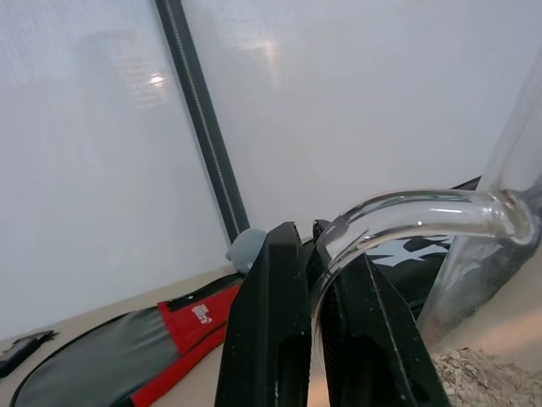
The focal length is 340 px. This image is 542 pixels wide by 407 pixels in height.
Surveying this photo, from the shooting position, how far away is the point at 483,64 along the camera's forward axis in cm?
81.1

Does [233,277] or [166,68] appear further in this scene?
[166,68]

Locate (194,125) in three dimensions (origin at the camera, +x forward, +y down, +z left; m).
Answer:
(0.736, -0.173, 0.170)

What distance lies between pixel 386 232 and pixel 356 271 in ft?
0.037

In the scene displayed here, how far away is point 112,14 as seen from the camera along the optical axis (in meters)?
0.665

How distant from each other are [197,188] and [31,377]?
0.468 m

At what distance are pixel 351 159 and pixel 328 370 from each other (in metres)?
0.758

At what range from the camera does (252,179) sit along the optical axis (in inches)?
30.01

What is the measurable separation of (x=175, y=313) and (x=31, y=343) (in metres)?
0.228

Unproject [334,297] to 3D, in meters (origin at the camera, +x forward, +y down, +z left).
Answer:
(0.067, 0.019, -0.012)

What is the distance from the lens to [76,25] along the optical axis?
650 millimetres

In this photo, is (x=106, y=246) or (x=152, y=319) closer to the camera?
(x=152, y=319)

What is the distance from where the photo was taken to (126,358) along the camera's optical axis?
0.339 m

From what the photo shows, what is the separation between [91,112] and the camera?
67.7 centimetres

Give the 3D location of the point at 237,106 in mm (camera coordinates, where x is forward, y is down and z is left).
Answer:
(731, -212, 75)

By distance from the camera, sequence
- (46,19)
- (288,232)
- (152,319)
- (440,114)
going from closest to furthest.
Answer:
1. (288,232)
2. (152,319)
3. (46,19)
4. (440,114)

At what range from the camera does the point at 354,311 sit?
62mm

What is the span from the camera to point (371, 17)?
2.418ft

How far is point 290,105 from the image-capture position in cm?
75.0

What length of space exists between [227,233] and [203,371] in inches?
18.66

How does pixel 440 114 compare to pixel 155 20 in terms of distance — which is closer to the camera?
pixel 155 20

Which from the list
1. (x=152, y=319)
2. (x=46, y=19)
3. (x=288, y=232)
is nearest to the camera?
(x=288, y=232)

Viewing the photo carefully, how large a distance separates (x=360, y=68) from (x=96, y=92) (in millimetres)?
569
